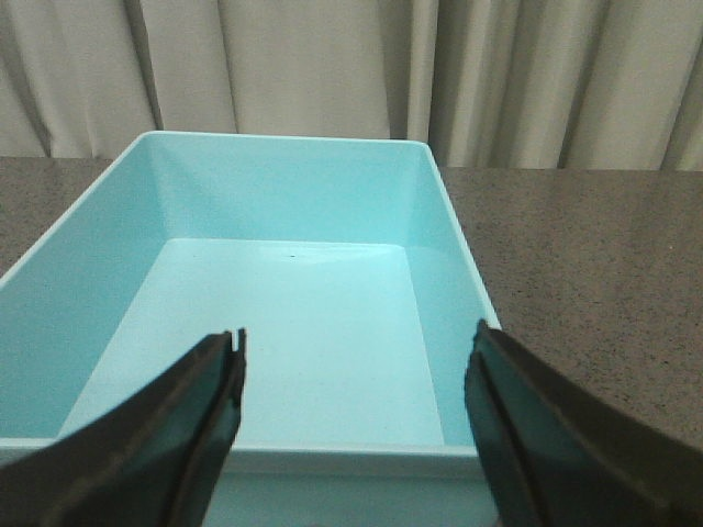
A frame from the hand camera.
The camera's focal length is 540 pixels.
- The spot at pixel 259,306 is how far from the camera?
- Approx. 41.9 cm.
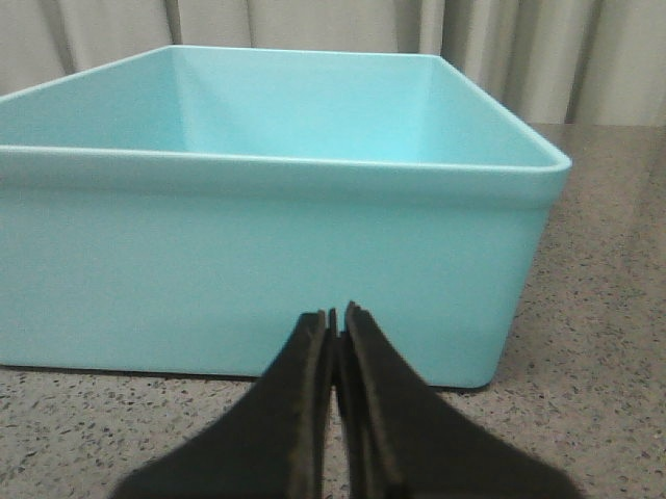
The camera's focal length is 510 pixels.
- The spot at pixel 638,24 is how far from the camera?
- Approx. 62.5 cm.
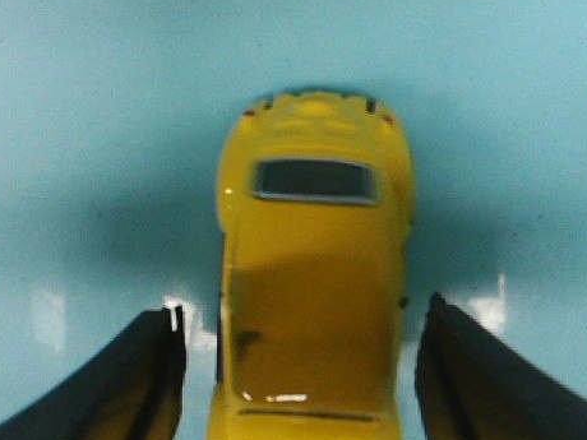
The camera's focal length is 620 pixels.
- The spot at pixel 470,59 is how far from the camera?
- Approx. 15.6 cm.
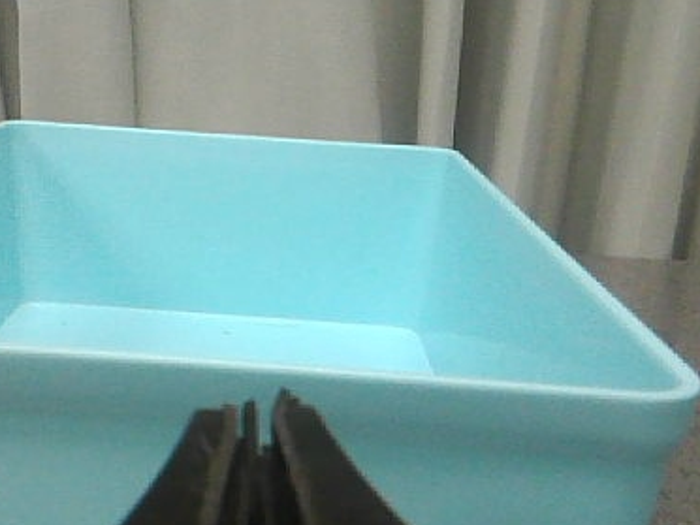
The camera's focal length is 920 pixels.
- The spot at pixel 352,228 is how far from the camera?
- Approx. 49.8 cm.
